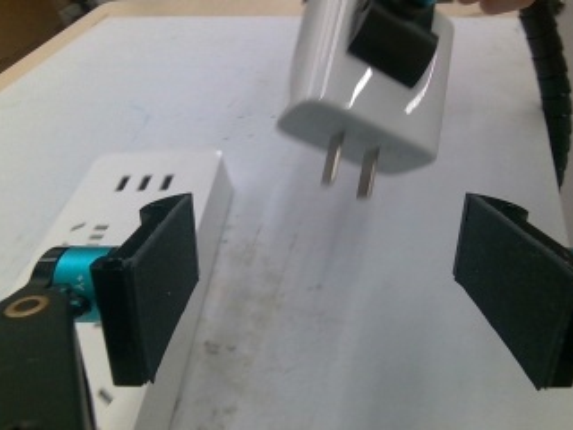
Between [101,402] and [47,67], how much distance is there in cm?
41.9

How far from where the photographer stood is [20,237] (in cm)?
25.6

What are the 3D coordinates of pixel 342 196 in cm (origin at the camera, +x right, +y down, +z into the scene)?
(3.5, -1.2, 24.3)

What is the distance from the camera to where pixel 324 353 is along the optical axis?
0.178 meters

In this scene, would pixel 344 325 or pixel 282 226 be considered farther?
pixel 282 226

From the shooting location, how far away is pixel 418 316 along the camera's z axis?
0.184 metres

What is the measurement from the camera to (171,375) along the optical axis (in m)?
0.168

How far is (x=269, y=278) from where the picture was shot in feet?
0.687

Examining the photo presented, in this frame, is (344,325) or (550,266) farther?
(344,325)

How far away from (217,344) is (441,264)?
0.121m

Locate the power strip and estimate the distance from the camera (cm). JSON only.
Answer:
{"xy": [135, 189], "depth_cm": 22.8}

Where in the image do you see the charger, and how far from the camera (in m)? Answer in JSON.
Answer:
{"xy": [360, 88], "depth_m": 0.101}

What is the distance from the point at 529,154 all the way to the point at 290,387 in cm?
20.6

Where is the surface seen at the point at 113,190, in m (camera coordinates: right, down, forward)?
(-0.101, -0.014, 0.228)

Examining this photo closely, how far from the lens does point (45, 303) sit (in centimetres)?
6.6

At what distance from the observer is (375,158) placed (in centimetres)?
11.7

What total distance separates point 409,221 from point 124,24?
458 millimetres

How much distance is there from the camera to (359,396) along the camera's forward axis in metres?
0.164

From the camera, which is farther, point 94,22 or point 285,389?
point 94,22
